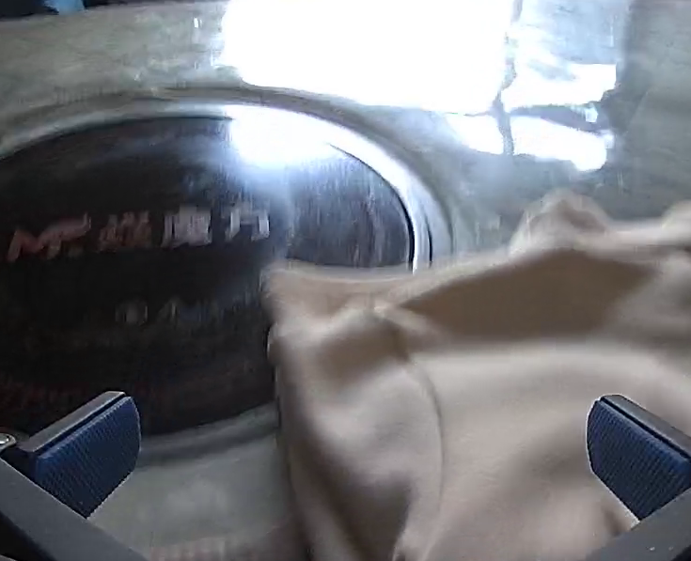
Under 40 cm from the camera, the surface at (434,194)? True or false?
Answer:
true
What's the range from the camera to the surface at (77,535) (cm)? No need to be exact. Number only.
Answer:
8
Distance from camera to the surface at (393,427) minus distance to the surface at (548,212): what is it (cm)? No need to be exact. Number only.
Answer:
-7
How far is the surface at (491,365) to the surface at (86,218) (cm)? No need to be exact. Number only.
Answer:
19
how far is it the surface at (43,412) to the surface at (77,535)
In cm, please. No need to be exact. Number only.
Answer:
14
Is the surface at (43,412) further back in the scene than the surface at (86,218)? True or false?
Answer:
false
